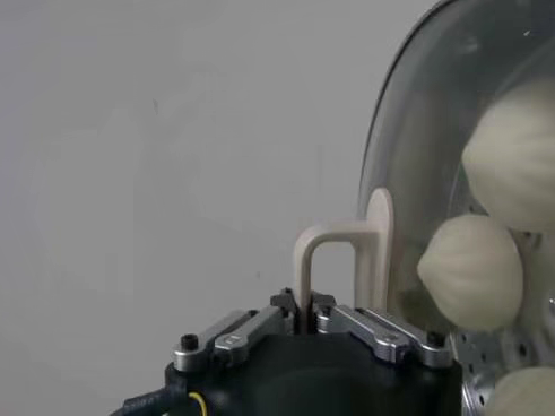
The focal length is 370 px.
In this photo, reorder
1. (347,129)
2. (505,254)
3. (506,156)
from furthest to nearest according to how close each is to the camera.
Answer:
1. (347,129)
2. (505,254)
3. (506,156)

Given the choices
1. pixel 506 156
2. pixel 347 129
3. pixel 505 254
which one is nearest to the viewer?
pixel 506 156

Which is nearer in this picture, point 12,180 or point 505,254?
point 505,254

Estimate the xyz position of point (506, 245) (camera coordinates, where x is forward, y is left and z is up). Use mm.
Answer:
(232, -144, -24)

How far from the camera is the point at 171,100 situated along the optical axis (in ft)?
1.602

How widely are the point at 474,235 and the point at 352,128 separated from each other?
0.920 feet

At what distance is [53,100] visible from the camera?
495 millimetres

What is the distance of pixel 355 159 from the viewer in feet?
1.608

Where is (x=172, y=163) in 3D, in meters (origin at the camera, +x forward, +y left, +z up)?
(0.491, 0.138, 0.058)

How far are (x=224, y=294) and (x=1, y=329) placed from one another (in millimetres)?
315

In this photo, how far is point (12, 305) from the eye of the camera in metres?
0.507

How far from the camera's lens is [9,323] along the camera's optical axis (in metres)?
0.507

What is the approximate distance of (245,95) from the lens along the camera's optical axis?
0.485 m

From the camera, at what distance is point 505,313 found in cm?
25.3

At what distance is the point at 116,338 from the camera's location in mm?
501

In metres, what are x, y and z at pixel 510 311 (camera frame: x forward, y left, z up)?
(0.250, -0.158, -0.070)

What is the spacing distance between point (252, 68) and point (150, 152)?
0.564 ft

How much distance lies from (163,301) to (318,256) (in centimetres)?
21.6

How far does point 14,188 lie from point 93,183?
0.362 feet

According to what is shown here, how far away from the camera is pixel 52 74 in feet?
1.620

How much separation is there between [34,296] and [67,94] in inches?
10.93

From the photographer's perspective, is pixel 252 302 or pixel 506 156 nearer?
pixel 506 156
